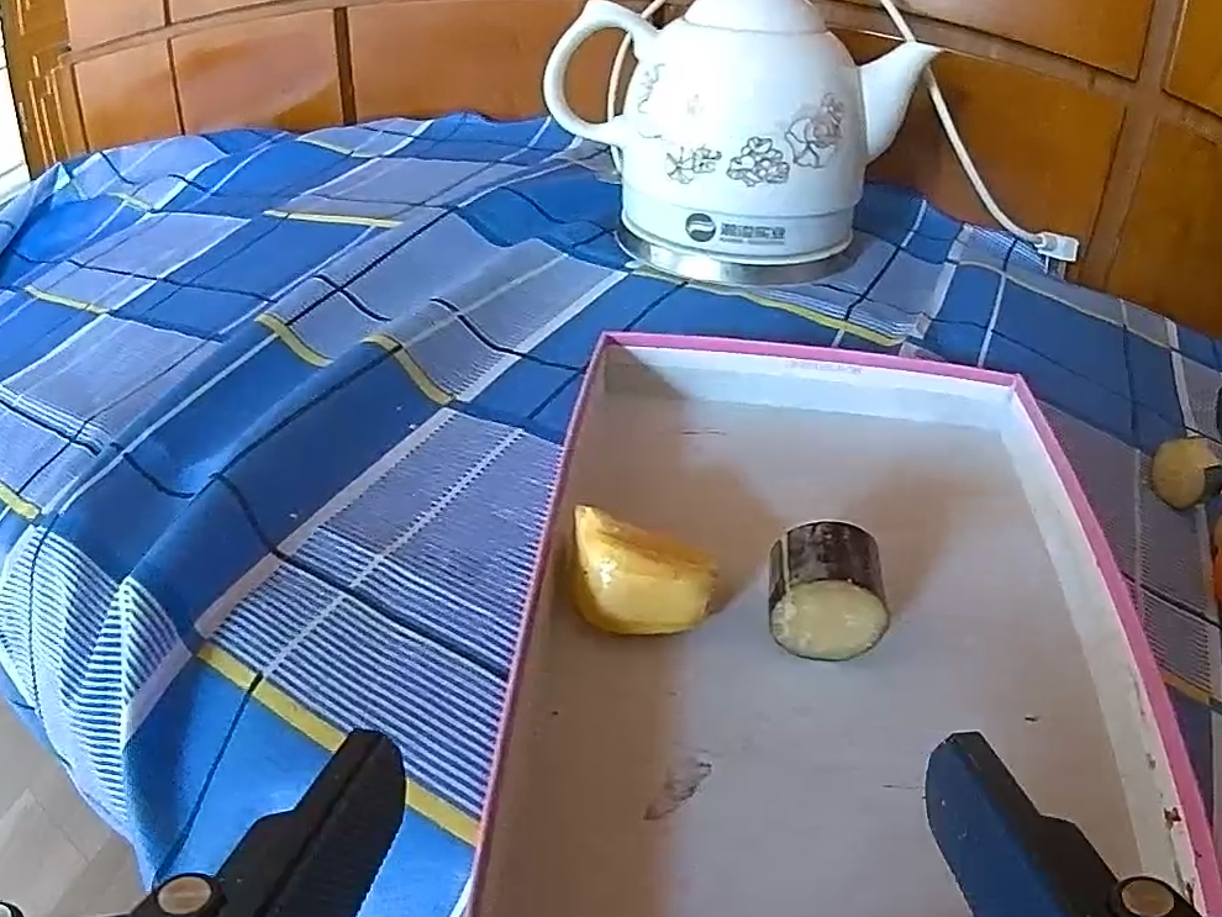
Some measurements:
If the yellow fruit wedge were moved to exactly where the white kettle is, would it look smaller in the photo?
Yes.
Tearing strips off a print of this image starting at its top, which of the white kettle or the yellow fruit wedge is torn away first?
The white kettle.
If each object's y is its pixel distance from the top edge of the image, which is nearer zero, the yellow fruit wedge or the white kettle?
The white kettle.
